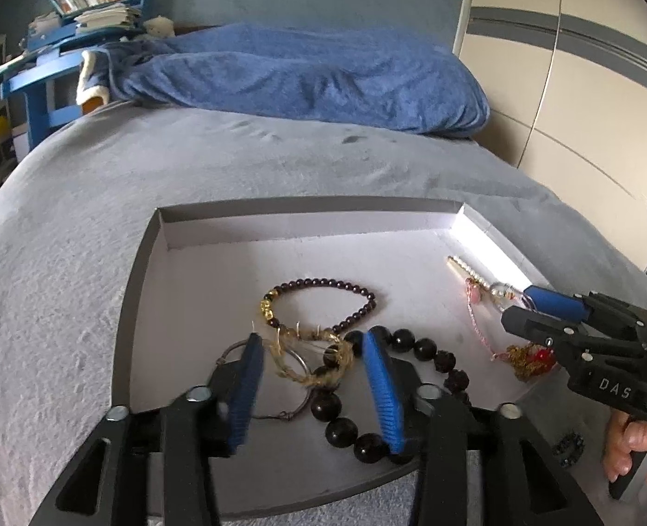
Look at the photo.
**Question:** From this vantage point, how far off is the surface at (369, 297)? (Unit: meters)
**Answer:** 0.190 meters.

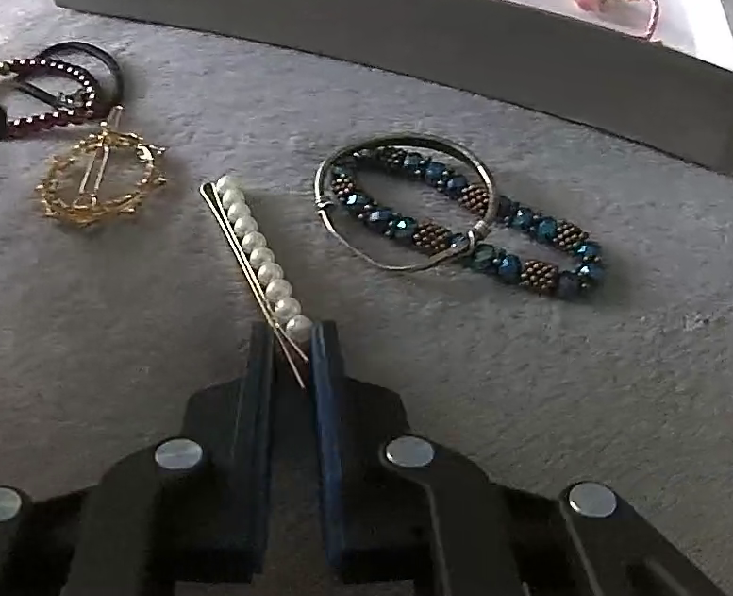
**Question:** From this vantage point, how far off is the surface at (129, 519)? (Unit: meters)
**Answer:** 0.065 meters.

